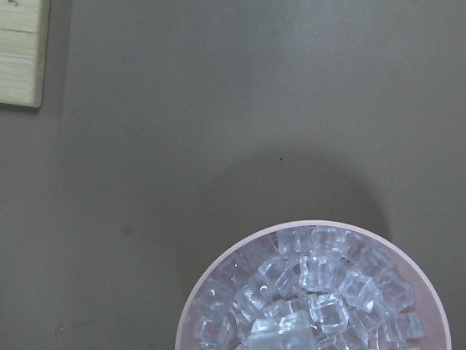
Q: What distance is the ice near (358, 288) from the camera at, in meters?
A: Roughly 0.298 meters.
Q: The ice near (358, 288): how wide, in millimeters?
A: Roughly 27 millimeters.
